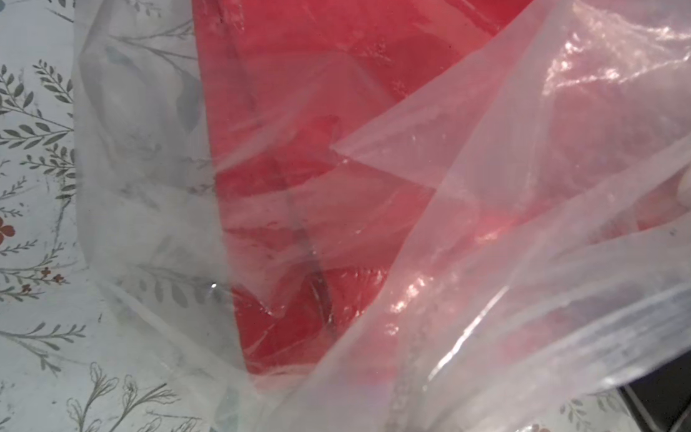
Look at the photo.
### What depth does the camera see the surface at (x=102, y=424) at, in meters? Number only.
0.219

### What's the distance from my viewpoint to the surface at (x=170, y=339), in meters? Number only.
0.233

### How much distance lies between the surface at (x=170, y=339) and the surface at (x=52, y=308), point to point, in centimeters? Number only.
5.8

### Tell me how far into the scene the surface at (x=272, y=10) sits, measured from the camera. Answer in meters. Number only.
0.236

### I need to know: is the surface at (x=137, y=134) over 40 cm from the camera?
No.

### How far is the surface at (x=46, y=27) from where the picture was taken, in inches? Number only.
11.1

